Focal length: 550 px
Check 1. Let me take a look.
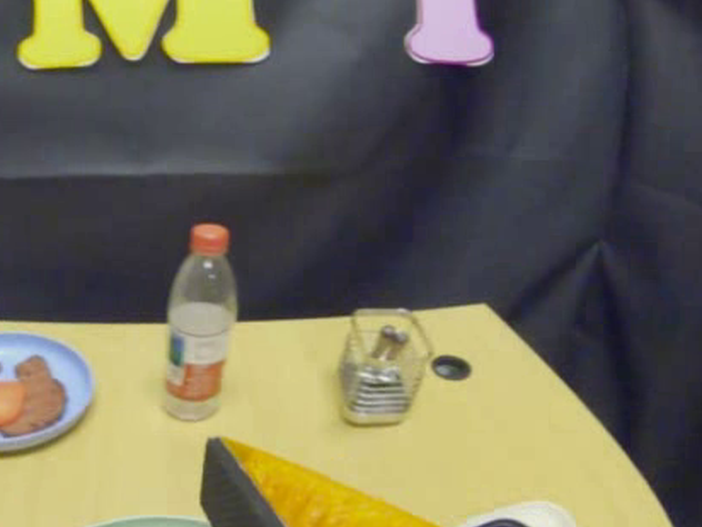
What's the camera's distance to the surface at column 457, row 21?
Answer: 0.811 m.
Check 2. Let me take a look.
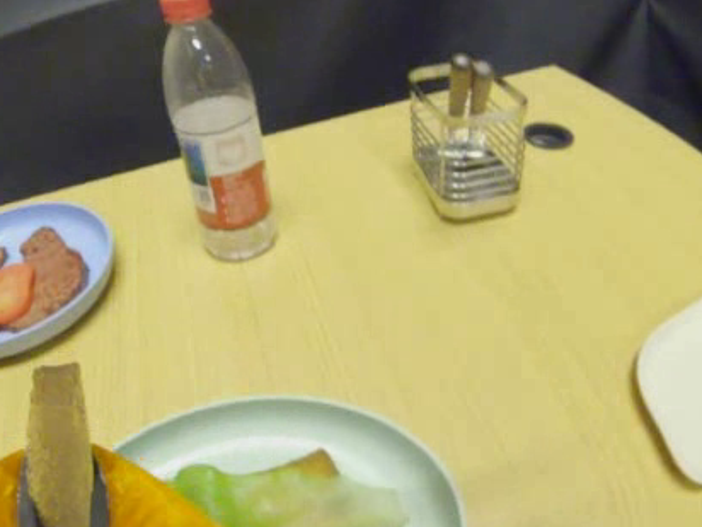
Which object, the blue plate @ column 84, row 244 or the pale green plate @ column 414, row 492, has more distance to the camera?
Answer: The blue plate.
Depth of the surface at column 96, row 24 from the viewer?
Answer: 0.550 m.
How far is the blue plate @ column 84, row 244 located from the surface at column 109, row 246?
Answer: 0.046 m.
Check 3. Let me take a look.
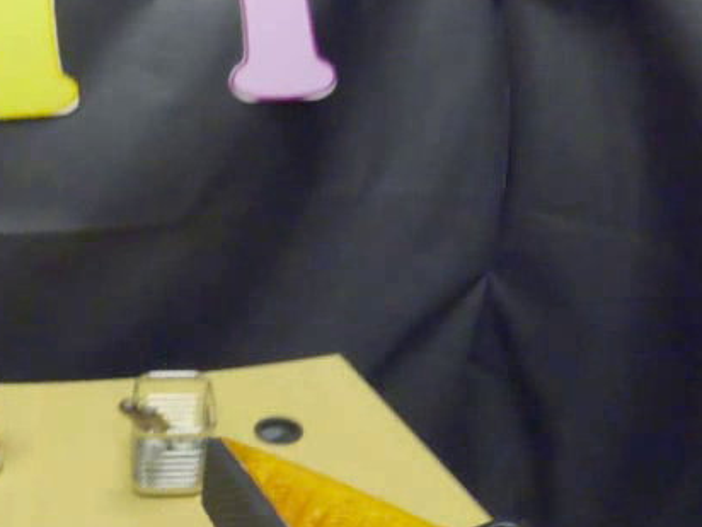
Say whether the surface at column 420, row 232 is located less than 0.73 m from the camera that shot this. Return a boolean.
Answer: False
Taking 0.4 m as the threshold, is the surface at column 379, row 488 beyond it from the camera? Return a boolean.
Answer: True
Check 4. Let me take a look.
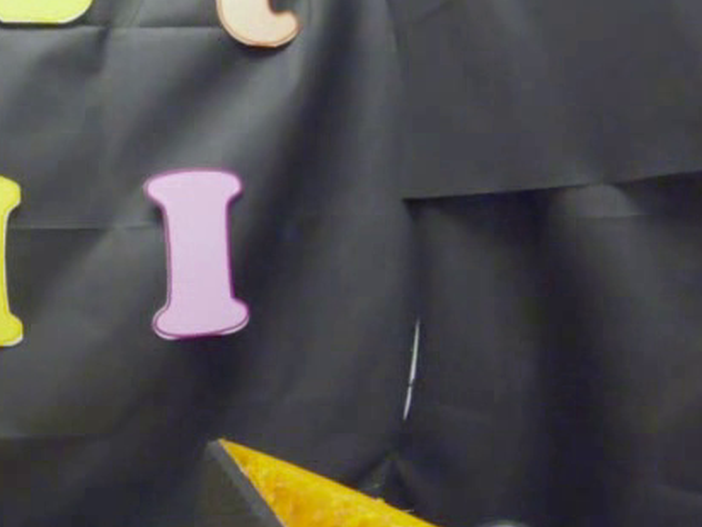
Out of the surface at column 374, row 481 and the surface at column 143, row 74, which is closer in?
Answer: The surface at column 143, row 74.
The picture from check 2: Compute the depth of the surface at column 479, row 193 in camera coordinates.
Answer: 0.445 m.
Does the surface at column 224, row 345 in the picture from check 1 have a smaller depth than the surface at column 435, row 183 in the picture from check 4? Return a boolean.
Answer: True
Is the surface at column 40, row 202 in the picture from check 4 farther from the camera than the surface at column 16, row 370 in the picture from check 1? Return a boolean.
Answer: True
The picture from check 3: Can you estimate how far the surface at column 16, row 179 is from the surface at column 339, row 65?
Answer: 0.512 m.
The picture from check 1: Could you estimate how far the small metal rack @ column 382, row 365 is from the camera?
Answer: 0.551 m.
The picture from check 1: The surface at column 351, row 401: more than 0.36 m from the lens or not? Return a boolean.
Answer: True
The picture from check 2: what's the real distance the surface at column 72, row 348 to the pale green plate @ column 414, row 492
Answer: 0.276 m.
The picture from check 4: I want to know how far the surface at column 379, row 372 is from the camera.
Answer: 1.026 m.
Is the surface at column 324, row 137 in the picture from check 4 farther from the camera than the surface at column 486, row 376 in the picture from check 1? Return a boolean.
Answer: True
